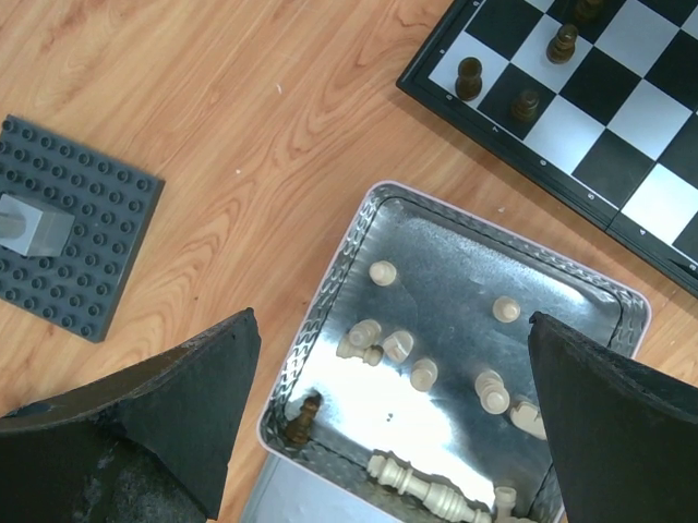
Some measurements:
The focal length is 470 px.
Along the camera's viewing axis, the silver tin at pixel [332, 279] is 293 mm out.
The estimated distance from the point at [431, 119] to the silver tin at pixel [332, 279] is 126 mm.
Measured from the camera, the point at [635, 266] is 285 mm away.
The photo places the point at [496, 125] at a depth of 283 mm.
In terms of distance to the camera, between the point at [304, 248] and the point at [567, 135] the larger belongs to the point at [304, 248].
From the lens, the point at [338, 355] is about 302 mm away.
